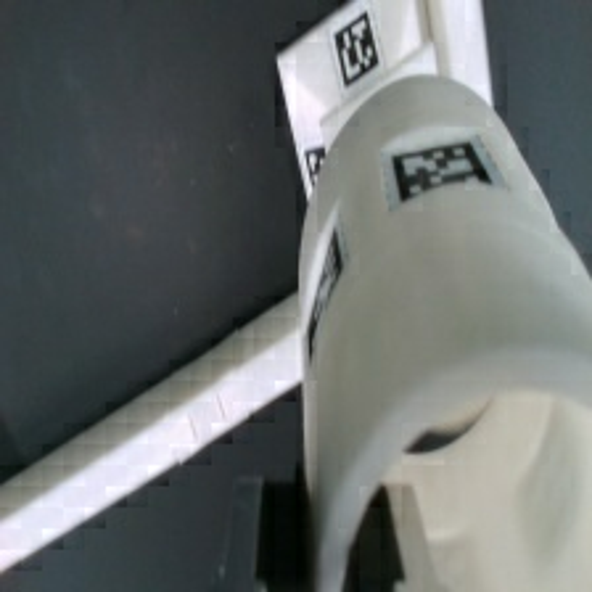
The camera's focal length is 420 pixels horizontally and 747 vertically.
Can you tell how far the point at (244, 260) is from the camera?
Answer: Its depth is about 27.6 centimetres.
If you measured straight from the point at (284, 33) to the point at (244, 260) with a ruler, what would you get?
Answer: Roughly 8.4 centimetres.
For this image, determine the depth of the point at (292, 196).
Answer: It's about 26.8 centimetres away.
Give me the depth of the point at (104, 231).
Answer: Looks like 26.5 centimetres.
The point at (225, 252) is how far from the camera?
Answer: Its depth is about 27.4 centimetres.
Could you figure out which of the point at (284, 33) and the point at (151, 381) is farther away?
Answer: The point at (151, 381), I'd say.
